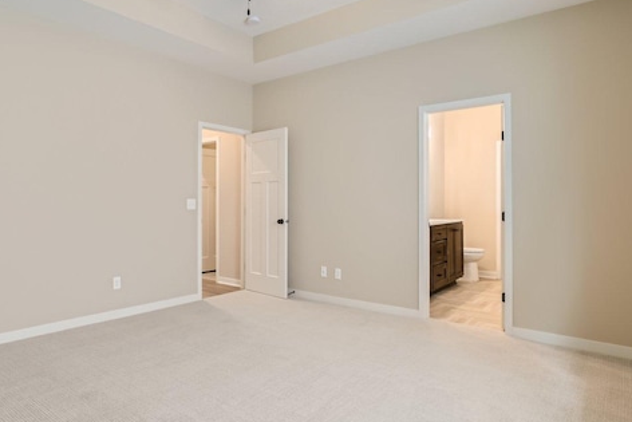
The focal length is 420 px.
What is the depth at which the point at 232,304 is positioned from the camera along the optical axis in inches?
184

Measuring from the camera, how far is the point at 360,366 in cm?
294

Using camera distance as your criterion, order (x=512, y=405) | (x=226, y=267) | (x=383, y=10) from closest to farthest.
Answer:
1. (x=512, y=405)
2. (x=383, y=10)
3. (x=226, y=267)

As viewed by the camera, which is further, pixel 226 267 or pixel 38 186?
pixel 226 267

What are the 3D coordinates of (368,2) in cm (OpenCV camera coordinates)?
(46, -186, 378)

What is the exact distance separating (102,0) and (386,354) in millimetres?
3529

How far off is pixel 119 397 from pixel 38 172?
7.11 feet

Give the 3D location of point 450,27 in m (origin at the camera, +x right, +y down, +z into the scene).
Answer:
(1.18, -1.62, 3.80)

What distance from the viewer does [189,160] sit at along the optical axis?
4.69 m

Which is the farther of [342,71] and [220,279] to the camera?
[220,279]

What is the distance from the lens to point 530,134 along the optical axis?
3.62 m

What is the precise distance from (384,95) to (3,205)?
11.9ft

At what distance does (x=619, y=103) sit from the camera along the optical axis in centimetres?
327

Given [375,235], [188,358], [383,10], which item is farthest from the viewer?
[375,235]

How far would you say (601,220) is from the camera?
334 cm

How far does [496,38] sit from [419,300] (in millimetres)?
2481

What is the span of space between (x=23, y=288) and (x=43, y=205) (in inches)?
28.0

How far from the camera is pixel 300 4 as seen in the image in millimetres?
3875

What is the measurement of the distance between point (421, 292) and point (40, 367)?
3.23m

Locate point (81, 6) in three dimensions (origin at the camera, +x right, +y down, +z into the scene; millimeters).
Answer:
(-1882, -1638, 3232)

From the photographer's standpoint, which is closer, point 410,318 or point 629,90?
point 629,90

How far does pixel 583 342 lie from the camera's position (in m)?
3.42

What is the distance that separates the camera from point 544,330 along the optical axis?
11.8ft
